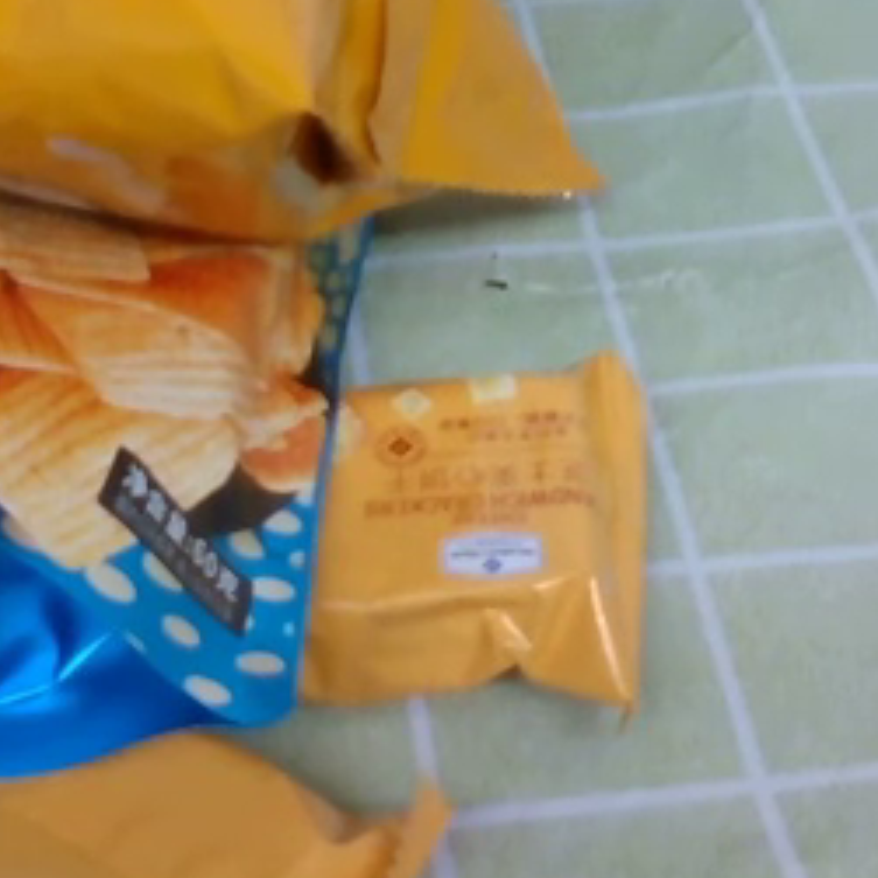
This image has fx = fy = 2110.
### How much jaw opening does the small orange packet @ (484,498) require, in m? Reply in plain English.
About 0.048 m, judging by the image.

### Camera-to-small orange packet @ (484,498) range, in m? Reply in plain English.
About 0.317 m from the camera.

